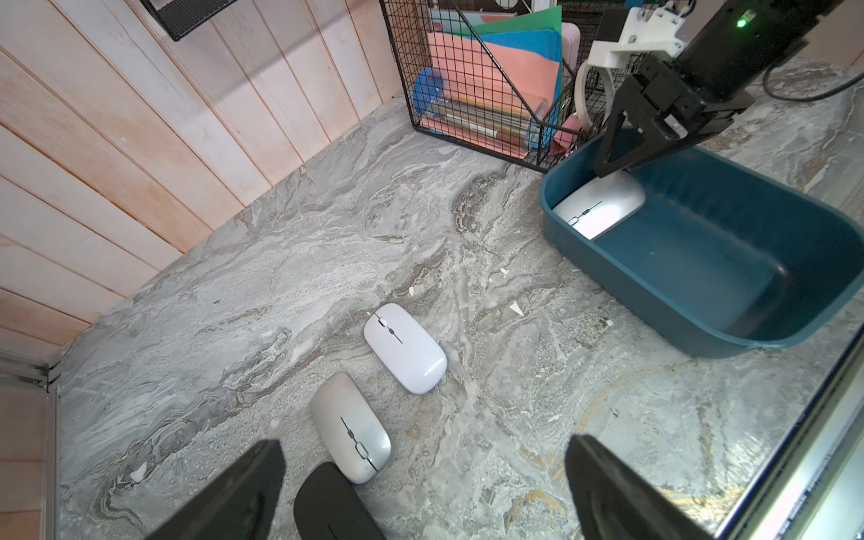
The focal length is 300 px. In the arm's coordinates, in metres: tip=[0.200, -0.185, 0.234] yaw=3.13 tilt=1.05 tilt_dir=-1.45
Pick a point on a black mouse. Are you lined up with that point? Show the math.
Black mouse: at (332, 505)
Going straight down, the gripper lands at: (482, 468)
Offset right in the image ≈ -0.141 m
Offset up in the image ≈ -0.027 m
Image right, in the arm's axes = (cos(yaw), sin(yaw)) = (cos(3.13), sin(3.13)) = (-1.000, 0.012)
Image up, in the arm's axes = (-sin(yaw), cos(yaw)) = (-0.012, -1.000)
Move = offset right × image right + offset up × image up = -0.141 × (-1.000, 0.012) + (-0.027) × (-0.012, -1.000) = (0.141, 0.025) m
Target = tip + move = (0.200, -0.185) + (0.141, 0.025) = (0.341, -0.160) m
Length of the move = √(0.141² + 0.025²) = 0.143 m
Lined up (within 0.02 m)? 0.143 ≥ 0.02, so no
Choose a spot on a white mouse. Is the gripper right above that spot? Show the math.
White mouse: at (405, 348)
Going straight down, the gripper lands at: (482, 468)
Offset right in the image ≈ -0.070 m
Offset up in the image ≈ 0.105 m
Image right, in the arm's axes = (cos(yaw), sin(yaw)) = (cos(3.13), sin(3.13)) = (-1.000, 0.012)
Image up, in the arm's axes = (-sin(yaw), cos(yaw)) = (-0.012, -1.000)
Move = offset right × image right + offset up × image up = -0.070 × (-1.000, 0.012) + 0.105 × (-0.012, -1.000) = (0.069, -0.106) m
Target = tip + move = (0.200, -0.185) + (0.069, -0.106) = (0.269, -0.291) m
Length of the move = √(0.069² + (-0.106)²) = 0.126 m
Lined up (within 0.02 m)? 0.126 ≥ 0.02, so no
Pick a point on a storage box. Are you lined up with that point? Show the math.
Storage box: at (700, 262)
Going straight down, the gripper lands at: (482, 468)
Offset right in the image ≈ 0.248 m
Offset up in the image ≈ 0.172 m
Image right, in the arm's axes = (cos(yaw), sin(yaw)) = (cos(3.13), sin(3.13)) = (-1.000, 0.012)
Image up, in the arm's axes = (-sin(yaw), cos(yaw)) = (-0.012, -1.000)
Move = offset right × image right + offset up × image up = 0.248 × (-1.000, 0.012) + 0.172 × (-0.012, -1.000) = (-0.250, -0.169) m
Target = tip + move = (0.200, -0.185) + (-0.250, -0.169) = (-0.050, -0.354) m
Length of the move = √((-0.250)² + (-0.169)²) = 0.302 m
Lined up (within 0.02 m)? 0.302 ≥ 0.02, so no
